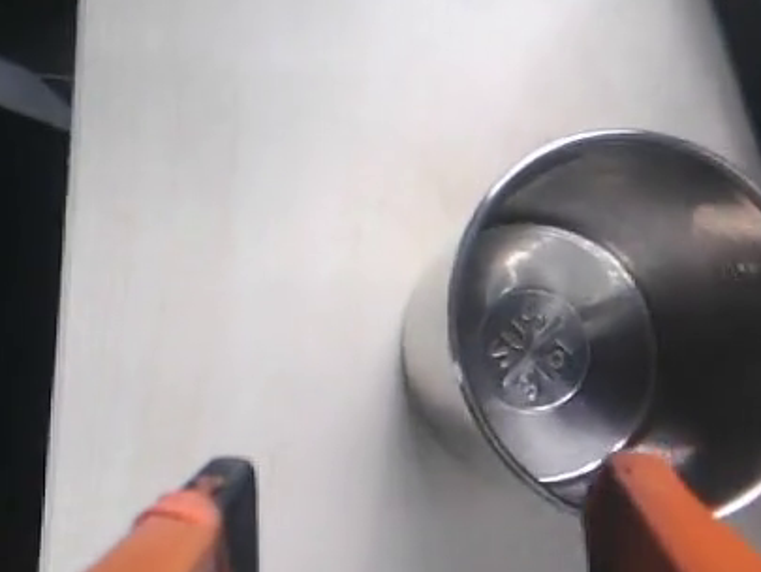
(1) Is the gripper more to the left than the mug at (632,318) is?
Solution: Yep.
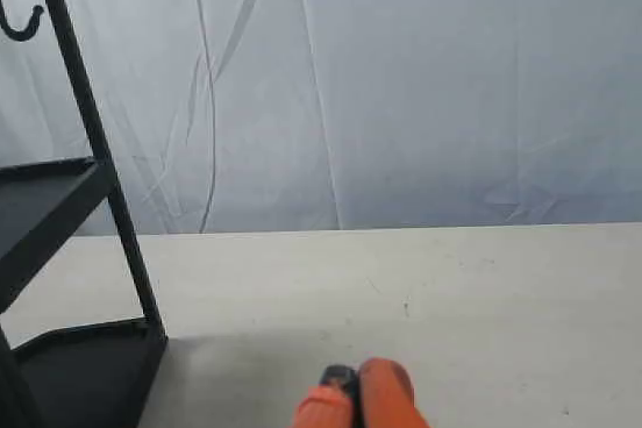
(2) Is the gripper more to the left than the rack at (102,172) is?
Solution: Nope.
